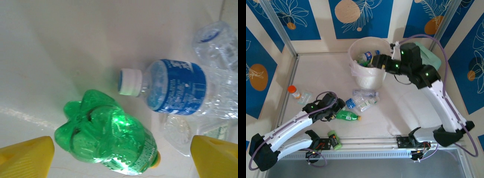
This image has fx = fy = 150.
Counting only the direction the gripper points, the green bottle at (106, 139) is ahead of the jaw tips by 1.9 cm.
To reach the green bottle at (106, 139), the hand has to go left.
